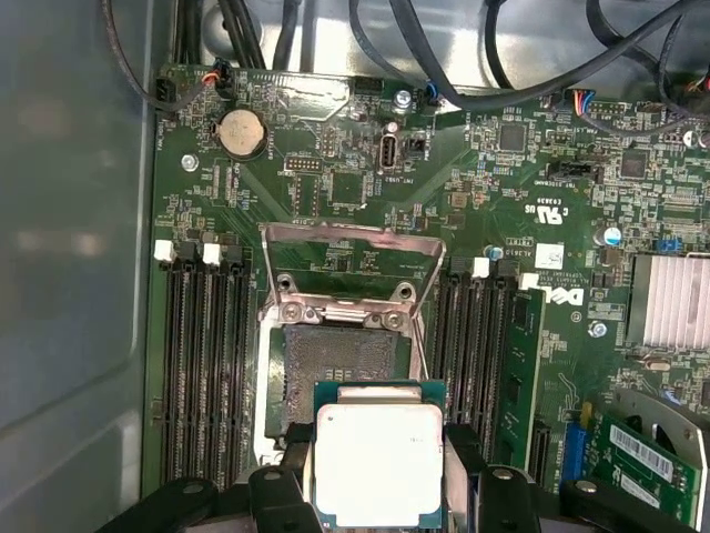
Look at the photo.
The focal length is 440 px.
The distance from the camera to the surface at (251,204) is 20.3 cm.
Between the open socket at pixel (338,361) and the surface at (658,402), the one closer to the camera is the surface at (658,402).
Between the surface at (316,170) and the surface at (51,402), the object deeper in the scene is the surface at (316,170).
